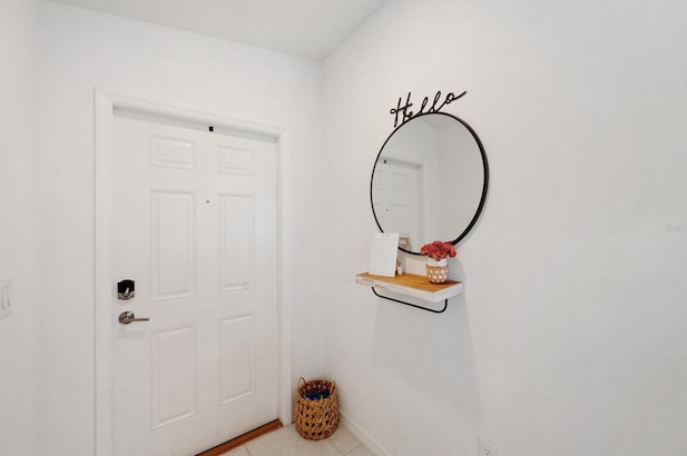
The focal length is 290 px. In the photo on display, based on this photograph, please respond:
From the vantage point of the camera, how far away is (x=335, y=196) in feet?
6.50

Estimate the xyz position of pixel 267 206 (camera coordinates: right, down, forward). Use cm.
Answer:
(-51, -15, 197)

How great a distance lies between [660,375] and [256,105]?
216 cm

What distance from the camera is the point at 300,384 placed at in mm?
1994

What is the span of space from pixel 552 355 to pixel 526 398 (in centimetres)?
20

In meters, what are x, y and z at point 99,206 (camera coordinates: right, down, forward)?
(-1.21, -0.11, 1.47)

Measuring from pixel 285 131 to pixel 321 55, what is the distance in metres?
0.62

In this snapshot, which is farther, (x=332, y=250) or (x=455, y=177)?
(x=332, y=250)

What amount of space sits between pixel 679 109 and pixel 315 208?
1710 mm

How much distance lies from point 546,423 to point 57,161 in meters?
2.32

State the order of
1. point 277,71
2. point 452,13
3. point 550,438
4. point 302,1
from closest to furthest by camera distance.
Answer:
point 550,438 → point 452,13 → point 302,1 → point 277,71

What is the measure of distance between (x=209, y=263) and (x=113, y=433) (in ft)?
3.17

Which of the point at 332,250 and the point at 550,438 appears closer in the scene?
the point at 550,438

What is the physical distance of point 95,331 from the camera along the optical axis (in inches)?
57.7

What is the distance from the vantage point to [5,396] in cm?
101

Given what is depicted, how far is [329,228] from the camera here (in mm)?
2057

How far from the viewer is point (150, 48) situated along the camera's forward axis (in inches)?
64.1

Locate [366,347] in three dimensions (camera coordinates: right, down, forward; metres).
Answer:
(0.14, 0.72, 1.74)

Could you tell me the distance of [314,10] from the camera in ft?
5.24

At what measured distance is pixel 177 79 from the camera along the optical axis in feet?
5.51

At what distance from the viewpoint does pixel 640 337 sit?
2.62ft

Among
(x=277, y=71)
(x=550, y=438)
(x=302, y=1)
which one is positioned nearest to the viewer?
(x=550, y=438)

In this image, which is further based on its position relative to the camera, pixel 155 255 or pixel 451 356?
pixel 155 255
